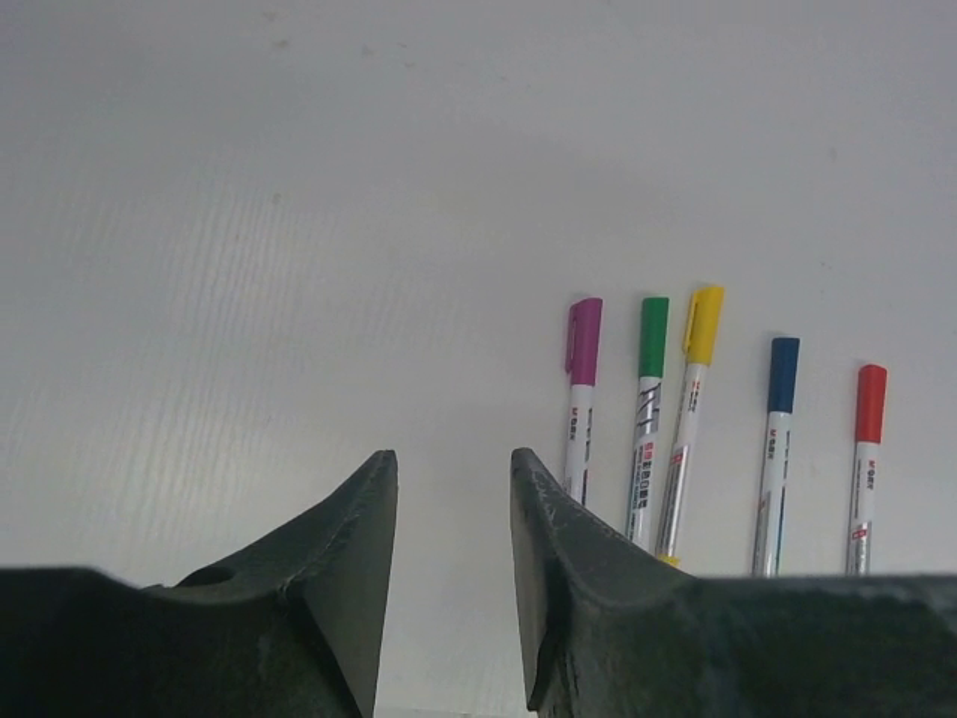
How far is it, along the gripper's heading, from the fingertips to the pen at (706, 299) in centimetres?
13.7
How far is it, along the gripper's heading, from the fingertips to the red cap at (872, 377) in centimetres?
12.1
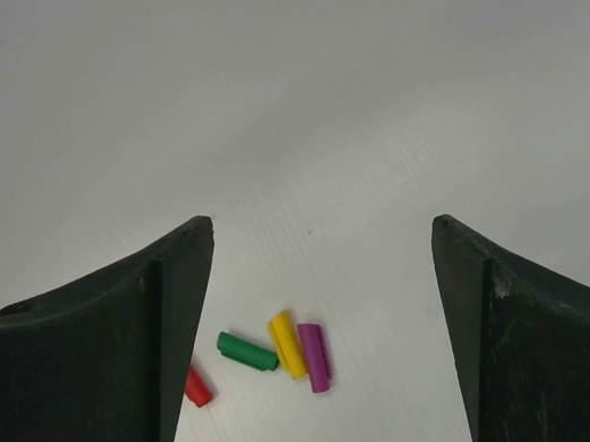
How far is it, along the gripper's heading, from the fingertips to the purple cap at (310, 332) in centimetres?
1.9
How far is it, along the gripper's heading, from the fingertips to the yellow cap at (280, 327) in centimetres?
2.3
